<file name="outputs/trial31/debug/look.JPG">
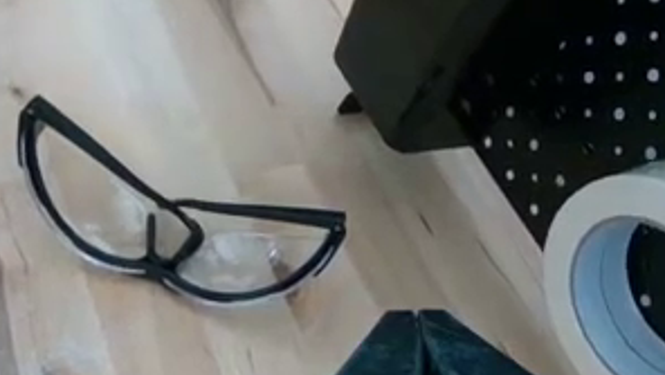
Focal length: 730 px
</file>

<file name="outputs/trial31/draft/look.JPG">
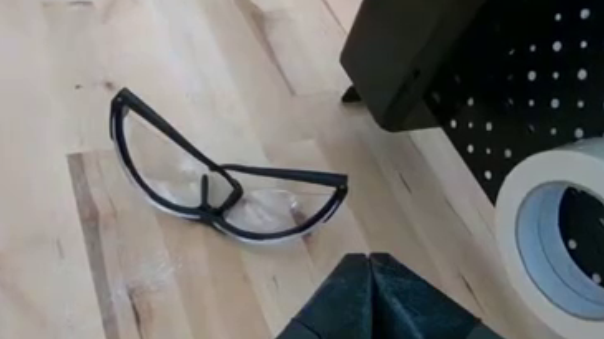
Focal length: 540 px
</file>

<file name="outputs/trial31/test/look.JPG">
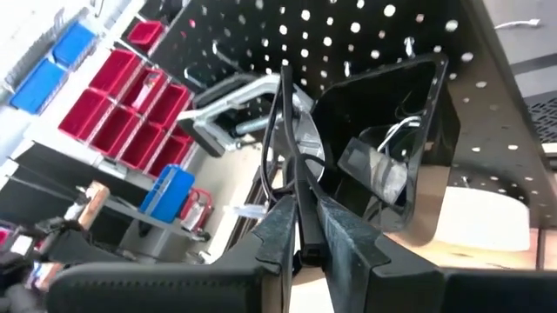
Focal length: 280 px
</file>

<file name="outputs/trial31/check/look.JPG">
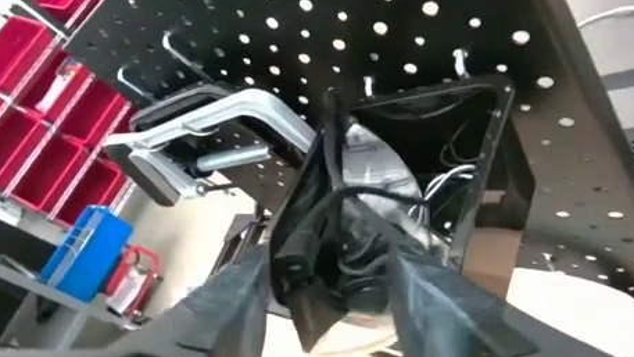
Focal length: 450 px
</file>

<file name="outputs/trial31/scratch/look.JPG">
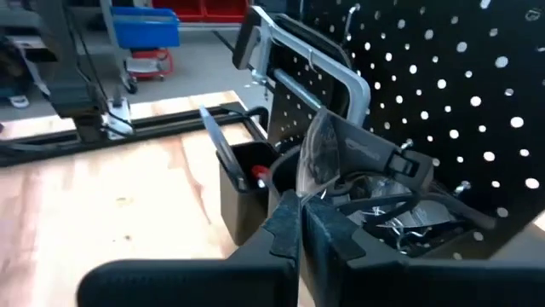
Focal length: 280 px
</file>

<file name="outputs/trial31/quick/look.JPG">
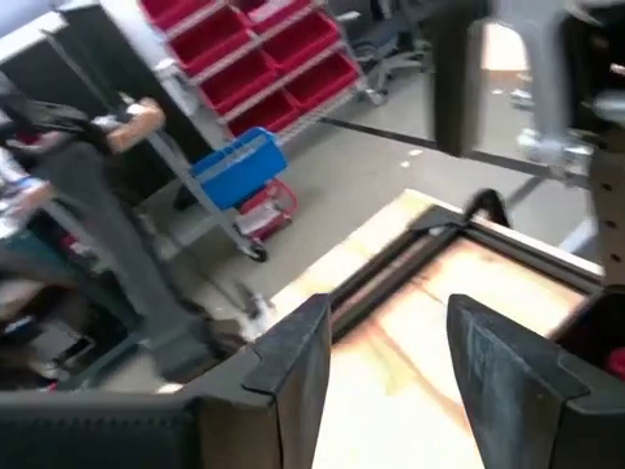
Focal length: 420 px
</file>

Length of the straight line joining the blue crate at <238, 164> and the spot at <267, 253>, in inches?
21.4 inches
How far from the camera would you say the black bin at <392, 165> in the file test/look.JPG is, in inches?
7.4 inches
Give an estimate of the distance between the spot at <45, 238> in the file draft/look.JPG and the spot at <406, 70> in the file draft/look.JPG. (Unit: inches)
9.4 inches
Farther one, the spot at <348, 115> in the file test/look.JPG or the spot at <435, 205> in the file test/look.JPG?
the spot at <348, 115> in the file test/look.JPG
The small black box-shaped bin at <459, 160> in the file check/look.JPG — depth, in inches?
9.0 inches
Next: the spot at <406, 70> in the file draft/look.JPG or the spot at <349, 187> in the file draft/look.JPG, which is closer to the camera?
the spot at <406, 70> in the file draft/look.JPG
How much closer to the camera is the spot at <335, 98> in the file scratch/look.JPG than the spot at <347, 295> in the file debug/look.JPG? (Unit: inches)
4.6 inches
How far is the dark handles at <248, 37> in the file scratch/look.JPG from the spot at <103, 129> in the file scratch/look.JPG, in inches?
18.7 inches
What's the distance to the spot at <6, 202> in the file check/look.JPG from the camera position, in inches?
134.6 inches
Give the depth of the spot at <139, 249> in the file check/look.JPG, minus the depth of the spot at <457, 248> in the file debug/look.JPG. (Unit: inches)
91.5 inches
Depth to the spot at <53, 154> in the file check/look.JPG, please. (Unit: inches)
127.1 inches
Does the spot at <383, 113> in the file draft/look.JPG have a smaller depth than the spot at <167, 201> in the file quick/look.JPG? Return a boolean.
true
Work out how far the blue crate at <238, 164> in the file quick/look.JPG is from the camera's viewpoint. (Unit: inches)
98.5 inches
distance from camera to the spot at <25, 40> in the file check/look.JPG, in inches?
124.6 inches
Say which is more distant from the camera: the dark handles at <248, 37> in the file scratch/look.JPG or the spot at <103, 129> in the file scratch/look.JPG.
the spot at <103, 129> in the file scratch/look.JPG
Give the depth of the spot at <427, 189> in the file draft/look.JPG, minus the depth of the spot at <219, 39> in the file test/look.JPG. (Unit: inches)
6.4 inches
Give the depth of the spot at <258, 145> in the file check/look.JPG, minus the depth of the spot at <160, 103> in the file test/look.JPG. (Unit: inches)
-124.8 inches
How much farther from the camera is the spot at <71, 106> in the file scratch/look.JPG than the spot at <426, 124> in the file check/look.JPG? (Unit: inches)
12.9 inches
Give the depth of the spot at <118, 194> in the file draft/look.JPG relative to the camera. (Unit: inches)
13.5 inches
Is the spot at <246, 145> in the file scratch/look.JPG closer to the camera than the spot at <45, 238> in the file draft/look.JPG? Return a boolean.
false
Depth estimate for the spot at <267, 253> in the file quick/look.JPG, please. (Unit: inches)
99.4 inches
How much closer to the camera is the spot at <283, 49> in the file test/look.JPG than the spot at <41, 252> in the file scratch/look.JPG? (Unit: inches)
8.0 inches
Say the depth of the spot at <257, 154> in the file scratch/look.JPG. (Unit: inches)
16.8 inches
